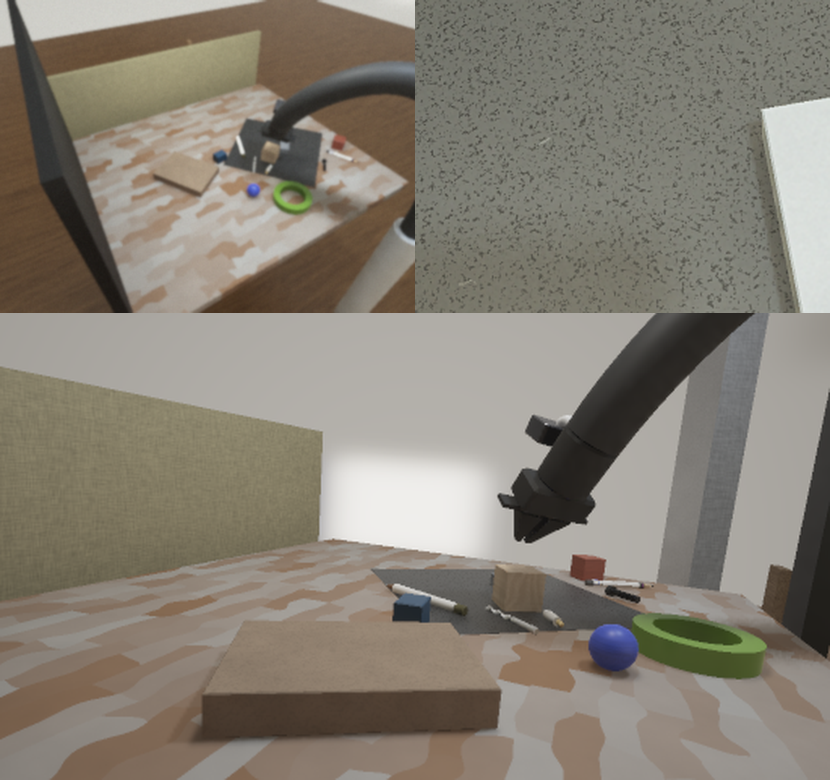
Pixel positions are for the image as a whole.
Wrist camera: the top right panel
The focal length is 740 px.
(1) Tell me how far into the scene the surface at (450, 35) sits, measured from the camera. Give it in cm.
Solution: 27.0 centimetres.
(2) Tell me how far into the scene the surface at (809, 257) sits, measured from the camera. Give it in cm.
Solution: 18.7 centimetres.
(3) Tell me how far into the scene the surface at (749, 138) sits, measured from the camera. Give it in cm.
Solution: 22.8 centimetres.
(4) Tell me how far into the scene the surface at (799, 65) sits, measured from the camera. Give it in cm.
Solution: 23.6 centimetres.
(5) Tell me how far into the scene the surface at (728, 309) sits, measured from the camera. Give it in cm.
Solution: 20.3 centimetres.
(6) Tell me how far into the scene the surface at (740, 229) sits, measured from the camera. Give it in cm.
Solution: 21.4 centimetres.
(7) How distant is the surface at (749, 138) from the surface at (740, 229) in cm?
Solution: 3.0 centimetres.
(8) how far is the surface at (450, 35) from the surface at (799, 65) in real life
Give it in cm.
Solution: 12.2 centimetres.
